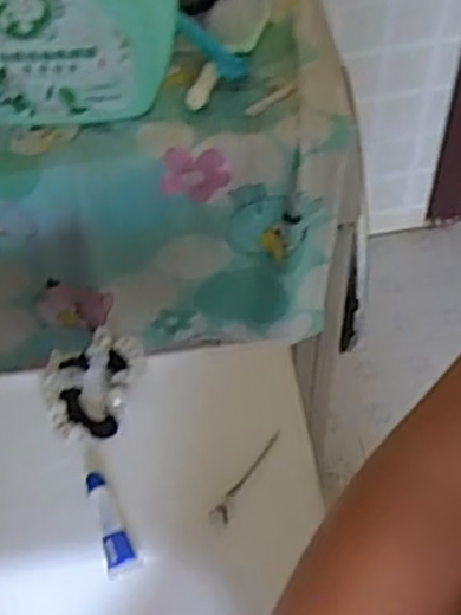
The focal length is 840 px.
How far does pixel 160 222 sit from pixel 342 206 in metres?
0.194

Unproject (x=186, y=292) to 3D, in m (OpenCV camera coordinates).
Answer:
(-0.054, -0.017, 1.008)

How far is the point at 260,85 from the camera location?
2.944ft

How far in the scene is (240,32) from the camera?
0.940 metres

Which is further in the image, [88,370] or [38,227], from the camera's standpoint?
[38,227]

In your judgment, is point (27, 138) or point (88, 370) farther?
point (27, 138)

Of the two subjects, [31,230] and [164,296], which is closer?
[31,230]

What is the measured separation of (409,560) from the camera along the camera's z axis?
1.179 feet

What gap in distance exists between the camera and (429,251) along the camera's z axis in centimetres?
187.4

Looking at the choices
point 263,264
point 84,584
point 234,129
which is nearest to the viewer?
point 84,584

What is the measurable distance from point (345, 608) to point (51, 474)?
0.284 metres

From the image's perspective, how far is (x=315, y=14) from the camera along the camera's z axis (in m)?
0.961

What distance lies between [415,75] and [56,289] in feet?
2.911

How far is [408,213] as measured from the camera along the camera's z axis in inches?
73.53

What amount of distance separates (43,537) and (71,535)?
20 millimetres

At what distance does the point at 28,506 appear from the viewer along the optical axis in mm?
578

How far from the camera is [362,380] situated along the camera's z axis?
5.409 ft

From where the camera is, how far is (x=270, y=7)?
961 mm

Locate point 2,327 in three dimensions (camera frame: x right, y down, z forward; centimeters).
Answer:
(-27.2, 2.3, 98.5)

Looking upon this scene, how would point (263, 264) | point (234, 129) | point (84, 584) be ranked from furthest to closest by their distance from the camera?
point (263, 264) → point (234, 129) → point (84, 584)

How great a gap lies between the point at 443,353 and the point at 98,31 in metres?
1.121

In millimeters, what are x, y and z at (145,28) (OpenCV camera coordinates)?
(-80, -257, 801)

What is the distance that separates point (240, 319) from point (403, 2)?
2.410ft
